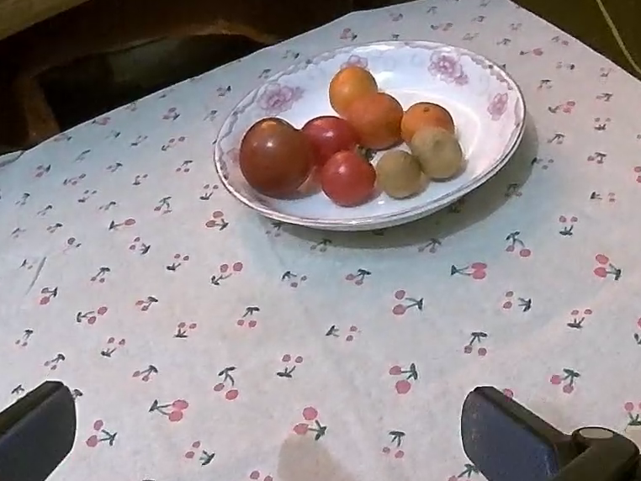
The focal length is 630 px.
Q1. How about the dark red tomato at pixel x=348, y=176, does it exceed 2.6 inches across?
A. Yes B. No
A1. B. No

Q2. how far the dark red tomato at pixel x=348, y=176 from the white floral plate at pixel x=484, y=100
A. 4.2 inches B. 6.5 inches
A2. A. 4.2 inches

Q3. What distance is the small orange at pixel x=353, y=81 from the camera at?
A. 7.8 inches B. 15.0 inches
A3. B. 15.0 inches

